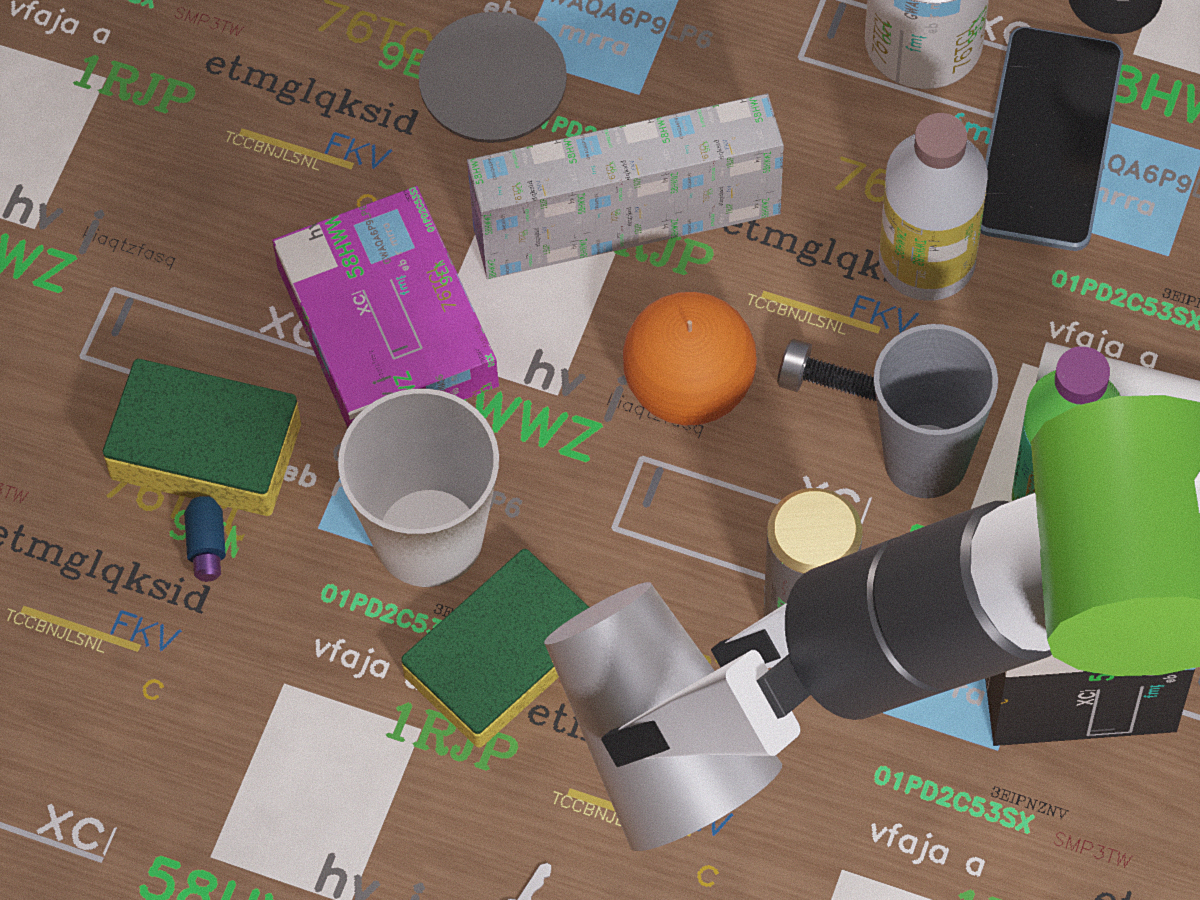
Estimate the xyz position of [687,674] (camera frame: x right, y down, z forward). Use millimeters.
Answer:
(42, 109, 2033)

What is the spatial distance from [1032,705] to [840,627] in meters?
0.477

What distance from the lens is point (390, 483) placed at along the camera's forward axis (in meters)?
2.475

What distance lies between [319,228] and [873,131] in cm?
35.1

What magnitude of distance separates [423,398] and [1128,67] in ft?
1.706

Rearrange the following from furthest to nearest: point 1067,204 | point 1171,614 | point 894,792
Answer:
point 1067,204
point 894,792
point 1171,614

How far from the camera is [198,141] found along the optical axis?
8.551 ft

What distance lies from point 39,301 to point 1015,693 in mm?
651

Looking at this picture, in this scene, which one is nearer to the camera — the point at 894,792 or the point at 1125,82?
the point at 894,792

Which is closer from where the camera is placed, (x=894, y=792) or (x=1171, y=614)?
(x=1171, y=614)

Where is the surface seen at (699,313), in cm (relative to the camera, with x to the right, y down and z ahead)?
(5.8, -8.0, 246.8)

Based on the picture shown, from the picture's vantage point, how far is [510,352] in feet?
8.331

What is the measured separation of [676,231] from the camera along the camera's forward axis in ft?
8.410

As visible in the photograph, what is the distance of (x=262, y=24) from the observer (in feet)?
8.668

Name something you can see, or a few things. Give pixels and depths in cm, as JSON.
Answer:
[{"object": "phone", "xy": [1050, 137], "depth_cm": 258.7}, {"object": "sponge", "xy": [493, 648], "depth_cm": 242.6}]

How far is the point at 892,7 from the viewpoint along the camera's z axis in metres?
2.538

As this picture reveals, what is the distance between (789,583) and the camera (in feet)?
7.717

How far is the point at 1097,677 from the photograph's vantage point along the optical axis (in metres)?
2.340
